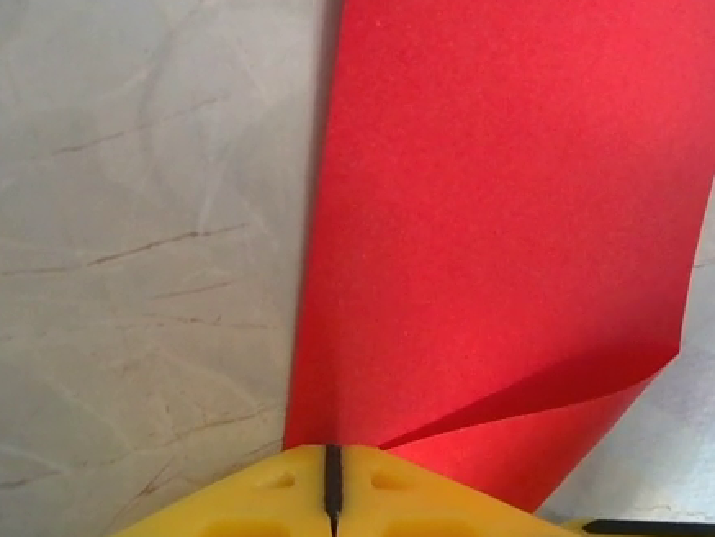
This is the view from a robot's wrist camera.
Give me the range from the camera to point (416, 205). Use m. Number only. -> 0.084
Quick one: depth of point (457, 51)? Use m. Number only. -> 0.078
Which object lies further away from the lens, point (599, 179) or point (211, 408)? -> point (599, 179)
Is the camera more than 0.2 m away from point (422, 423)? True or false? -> false
